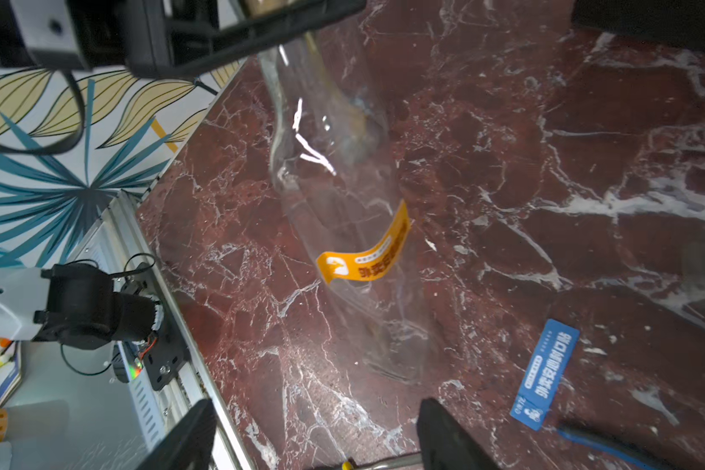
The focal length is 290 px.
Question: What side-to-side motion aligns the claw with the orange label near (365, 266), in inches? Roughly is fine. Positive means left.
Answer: -1

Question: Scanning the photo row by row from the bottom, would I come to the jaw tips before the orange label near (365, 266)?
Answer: yes

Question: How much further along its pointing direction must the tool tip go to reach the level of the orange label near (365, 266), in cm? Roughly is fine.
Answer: 8

